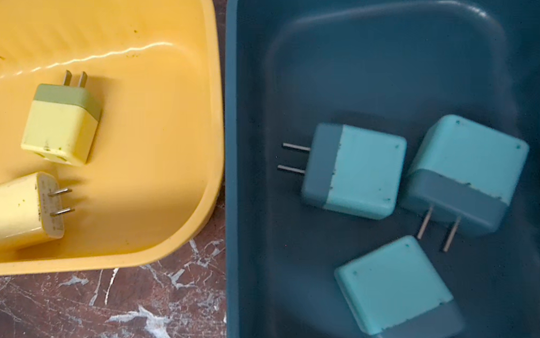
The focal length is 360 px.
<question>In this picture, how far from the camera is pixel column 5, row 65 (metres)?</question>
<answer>About 0.245 m.</answer>
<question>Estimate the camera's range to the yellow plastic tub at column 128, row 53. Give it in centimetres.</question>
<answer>About 25.2 cm.</answer>
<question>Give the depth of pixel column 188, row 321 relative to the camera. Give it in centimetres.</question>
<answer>About 21.3 cm.</answer>
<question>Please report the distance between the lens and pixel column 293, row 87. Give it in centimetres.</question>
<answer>About 24.3 cm.</answer>
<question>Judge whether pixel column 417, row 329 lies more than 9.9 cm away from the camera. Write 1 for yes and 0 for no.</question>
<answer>1</answer>
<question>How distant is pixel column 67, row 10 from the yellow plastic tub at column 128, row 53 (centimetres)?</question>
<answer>About 4.8 cm.</answer>
